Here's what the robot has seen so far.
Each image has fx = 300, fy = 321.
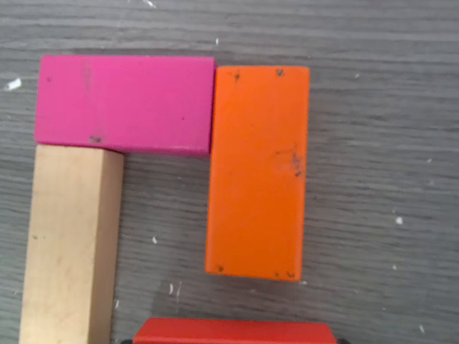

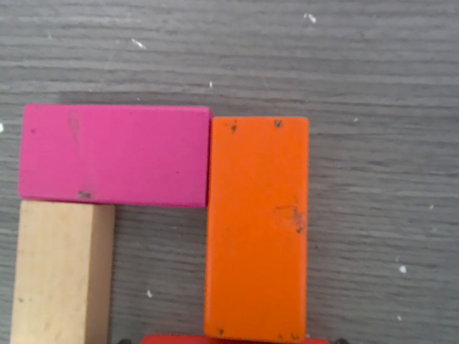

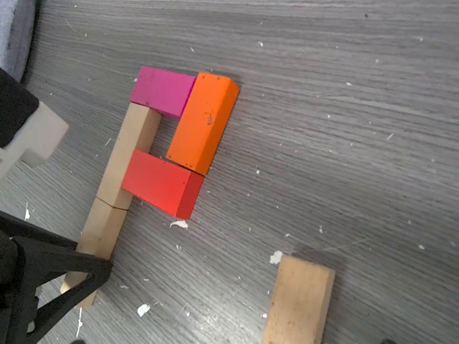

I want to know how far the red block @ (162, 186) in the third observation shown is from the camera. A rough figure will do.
I'd say 202 millimetres.
